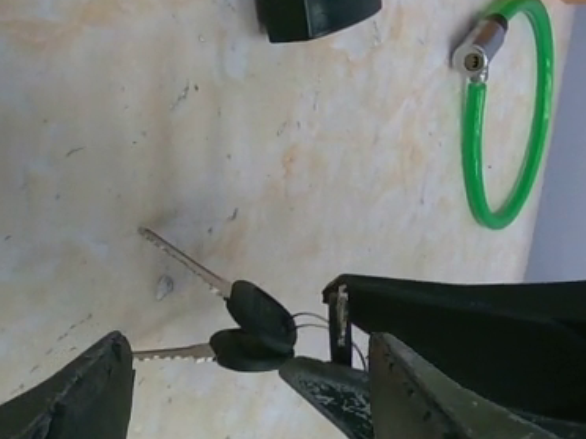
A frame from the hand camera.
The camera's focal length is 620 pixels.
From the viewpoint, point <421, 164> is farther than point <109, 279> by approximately 204 millimetres.
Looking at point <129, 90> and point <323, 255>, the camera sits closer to point <129, 90>.
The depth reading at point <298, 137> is 269 millimetres.
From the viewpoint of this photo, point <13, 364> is 164 millimetres away.
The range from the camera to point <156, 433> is 220 millimetres.
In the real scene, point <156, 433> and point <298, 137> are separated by 135 millimetres, point to point.
